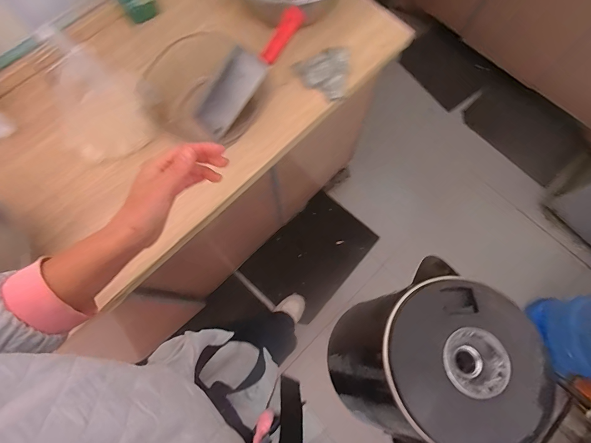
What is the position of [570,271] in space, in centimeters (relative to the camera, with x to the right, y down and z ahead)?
(114.3, 21.0, 134.0)

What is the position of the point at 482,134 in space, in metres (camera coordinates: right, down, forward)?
(0.908, -0.423, 1.566)

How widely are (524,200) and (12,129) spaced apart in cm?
173.4

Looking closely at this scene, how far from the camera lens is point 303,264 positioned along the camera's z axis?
50.72 inches

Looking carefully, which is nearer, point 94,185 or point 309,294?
point 94,185

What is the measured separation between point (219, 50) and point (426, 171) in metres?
1.194

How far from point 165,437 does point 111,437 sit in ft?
0.119

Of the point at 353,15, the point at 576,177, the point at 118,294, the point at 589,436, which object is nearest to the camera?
the point at 118,294

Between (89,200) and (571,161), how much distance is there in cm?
175.8

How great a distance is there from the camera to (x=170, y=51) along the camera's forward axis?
596 millimetres

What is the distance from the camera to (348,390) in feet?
1.131

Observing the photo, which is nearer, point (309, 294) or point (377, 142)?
point (309, 294)

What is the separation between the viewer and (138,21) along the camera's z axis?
696 mm

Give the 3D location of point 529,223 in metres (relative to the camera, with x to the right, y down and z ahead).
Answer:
(1.023, 0.010, 1.406)

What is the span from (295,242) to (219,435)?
105.9 centimetres

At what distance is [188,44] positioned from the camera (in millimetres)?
613

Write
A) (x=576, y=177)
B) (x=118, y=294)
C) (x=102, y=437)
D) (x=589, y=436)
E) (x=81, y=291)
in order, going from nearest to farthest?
(x=102, y=437), (x=81, y=291), (x=118, y=294), (x=589, y=436), (x=576, y=177)

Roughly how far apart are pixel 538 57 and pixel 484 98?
0.244 meters

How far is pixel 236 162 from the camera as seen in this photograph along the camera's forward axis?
60.9 centimetres

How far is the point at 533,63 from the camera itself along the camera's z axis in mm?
1311

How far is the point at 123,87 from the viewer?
577 millimetres

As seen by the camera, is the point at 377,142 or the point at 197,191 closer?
the point at 197,191

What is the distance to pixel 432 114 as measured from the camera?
4.830ft
